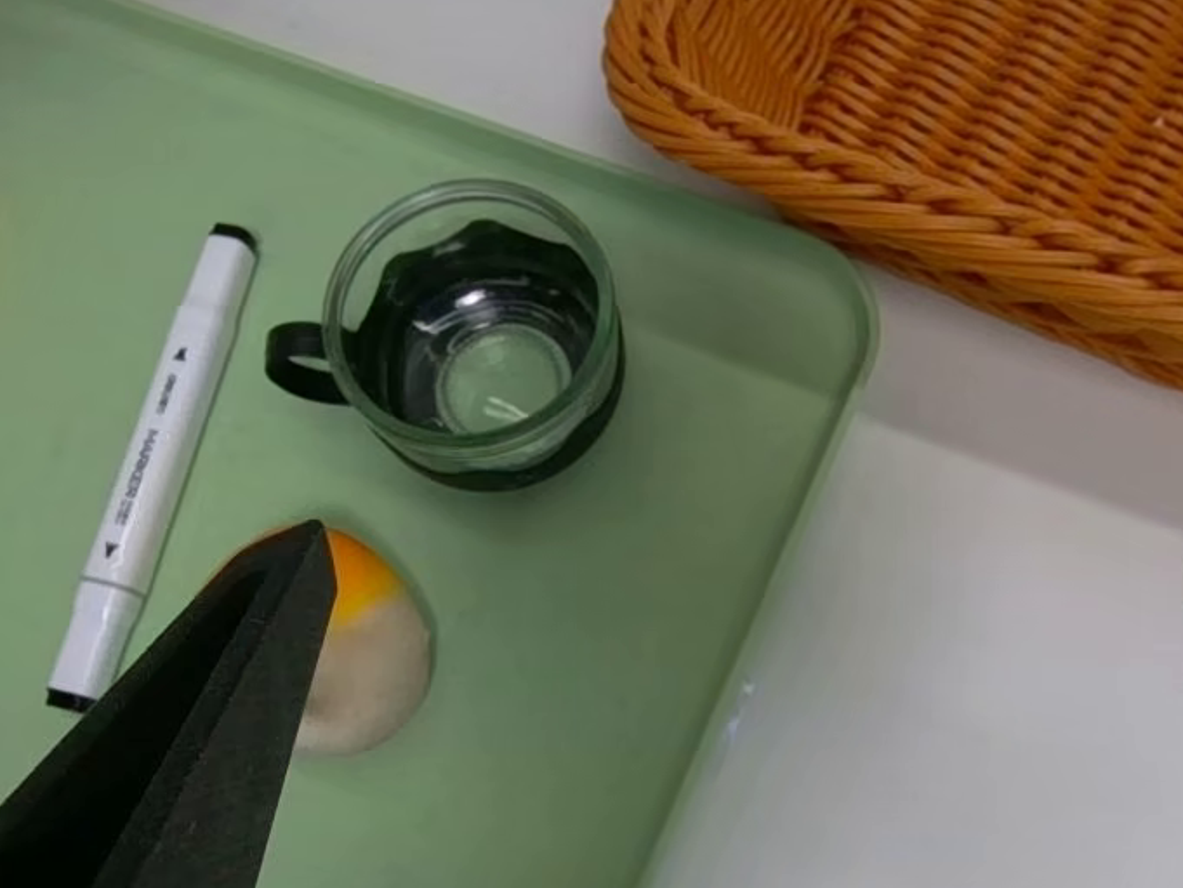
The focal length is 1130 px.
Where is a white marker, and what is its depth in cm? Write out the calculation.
Location: (146, 487)
Endpoints: (72, 709), (235, 225)
Size in pixels = √((235 − 72)² + (709 − 225)²) = 511 px
True size ≈ 15.2 cm
Distance = focal length × true size / size in pixels = 1130 × 15.2 / 511 = 33.6 cm
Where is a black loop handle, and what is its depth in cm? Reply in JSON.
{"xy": [294, 339], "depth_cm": 30.2}
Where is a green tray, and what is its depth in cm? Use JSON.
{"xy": [139, 131], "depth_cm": 37.1}
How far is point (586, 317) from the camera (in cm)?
31.3
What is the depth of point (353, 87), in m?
0.36
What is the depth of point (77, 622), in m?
0.32
